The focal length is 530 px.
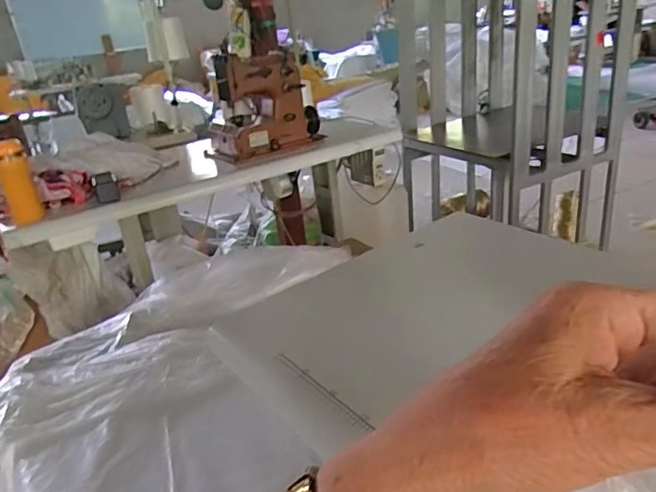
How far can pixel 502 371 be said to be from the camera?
168mm

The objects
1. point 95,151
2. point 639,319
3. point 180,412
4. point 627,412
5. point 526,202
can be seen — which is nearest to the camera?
point 627,412

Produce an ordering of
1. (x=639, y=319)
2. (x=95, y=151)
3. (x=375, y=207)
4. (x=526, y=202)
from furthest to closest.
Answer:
1. (x=375, y=207)
2. (x=526, y=202)
3. (x=95, y=151)
4. (x=639, y=319)

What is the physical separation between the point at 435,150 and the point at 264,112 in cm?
73.8

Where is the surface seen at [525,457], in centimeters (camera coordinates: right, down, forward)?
(5.7, 6.1, 15.4)

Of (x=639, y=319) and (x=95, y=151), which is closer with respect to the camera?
(x=639, y=319)

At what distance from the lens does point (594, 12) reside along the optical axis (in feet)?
5.262

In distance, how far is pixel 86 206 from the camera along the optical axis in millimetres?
1246

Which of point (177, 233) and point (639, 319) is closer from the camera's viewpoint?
point (639, 319)

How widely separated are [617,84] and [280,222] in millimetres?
1243

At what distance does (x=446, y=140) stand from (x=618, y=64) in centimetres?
64.3

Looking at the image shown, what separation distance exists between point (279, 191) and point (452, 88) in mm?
829

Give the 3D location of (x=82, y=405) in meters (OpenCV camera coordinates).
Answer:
(-0.436, 0.283, 0.947)

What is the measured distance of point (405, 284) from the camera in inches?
32.99

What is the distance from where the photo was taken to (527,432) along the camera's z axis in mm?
154

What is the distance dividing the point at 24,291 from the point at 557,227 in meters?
1.891

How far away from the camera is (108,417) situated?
3.029 feet

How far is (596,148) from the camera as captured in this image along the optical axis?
1770mm

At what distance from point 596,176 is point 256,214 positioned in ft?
5.026

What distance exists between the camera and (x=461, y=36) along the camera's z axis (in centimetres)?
205.0

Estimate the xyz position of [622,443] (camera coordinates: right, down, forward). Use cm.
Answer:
(8.3, 5.6, 15.0)

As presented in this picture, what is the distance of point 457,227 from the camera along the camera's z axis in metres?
0.855

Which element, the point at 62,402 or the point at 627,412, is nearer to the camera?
the point at 627,412
